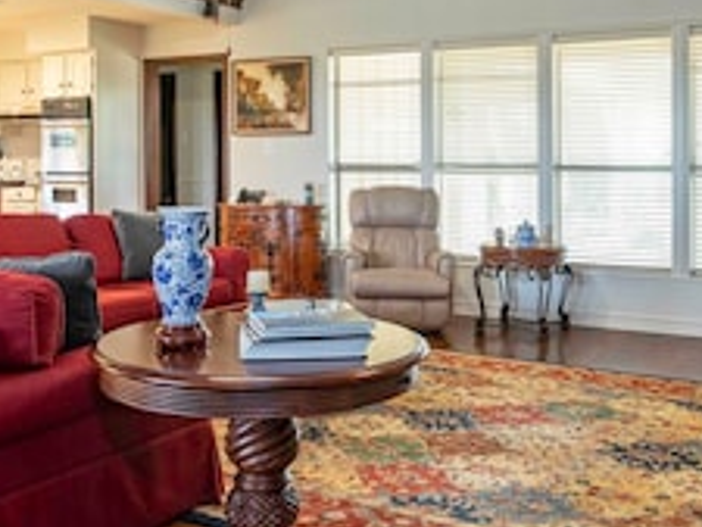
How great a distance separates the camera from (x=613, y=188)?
6.51 m

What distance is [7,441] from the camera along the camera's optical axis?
2.52 meters

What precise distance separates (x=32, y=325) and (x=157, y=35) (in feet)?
20.9

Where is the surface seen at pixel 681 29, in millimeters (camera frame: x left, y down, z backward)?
(-2256, -1604, -6113)

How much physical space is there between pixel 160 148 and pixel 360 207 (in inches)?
134

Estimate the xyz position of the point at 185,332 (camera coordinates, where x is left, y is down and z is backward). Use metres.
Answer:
(0.44, 0.18, -2.52)

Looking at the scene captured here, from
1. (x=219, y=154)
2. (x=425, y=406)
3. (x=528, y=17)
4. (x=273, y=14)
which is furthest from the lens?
(x=219, y=154)

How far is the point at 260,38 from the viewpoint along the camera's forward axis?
26.0 feet

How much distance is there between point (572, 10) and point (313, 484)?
441cm

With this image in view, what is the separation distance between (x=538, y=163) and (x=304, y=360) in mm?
4834

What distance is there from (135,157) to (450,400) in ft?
16.8

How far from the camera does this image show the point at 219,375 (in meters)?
2.17

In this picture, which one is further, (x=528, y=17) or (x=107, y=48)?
(x=107, y=48)

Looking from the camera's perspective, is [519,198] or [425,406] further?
[519,198]

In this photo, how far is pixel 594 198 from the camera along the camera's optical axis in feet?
21.6

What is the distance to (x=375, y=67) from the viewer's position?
24.3 ft

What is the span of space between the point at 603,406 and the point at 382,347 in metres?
2.25

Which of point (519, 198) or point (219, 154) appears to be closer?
point (519, 198)

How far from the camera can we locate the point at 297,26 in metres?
7.72

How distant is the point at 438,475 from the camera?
3476mm

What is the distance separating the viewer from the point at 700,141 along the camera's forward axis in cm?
619

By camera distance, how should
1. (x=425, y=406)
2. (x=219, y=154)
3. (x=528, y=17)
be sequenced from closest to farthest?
(x=425, y=406)
(x=528, y=17)
(x=219, y=154)

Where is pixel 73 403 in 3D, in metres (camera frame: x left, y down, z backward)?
(0.79, 0.39, -2.71)
